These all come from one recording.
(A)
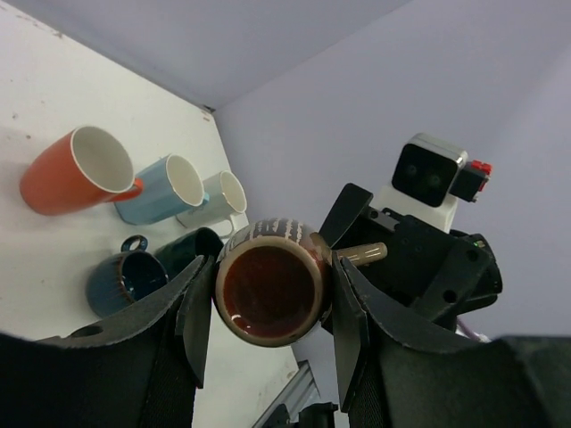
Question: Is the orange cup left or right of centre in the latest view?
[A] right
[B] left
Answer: B

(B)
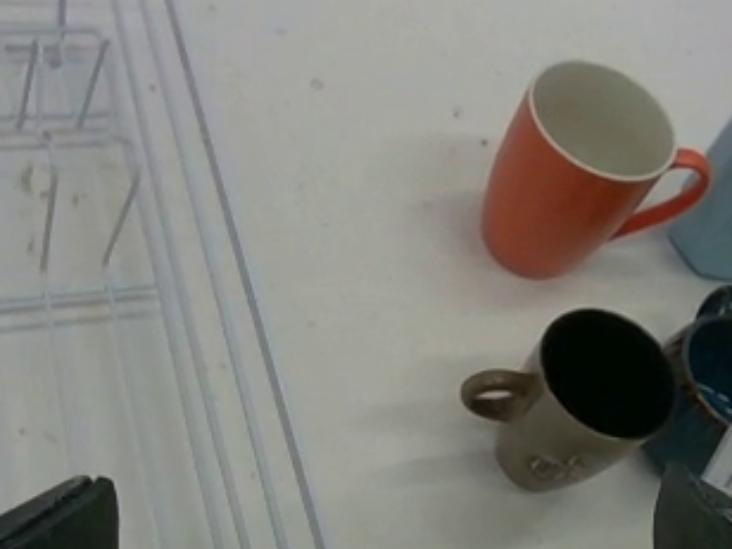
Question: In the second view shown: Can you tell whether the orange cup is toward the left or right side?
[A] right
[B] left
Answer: A

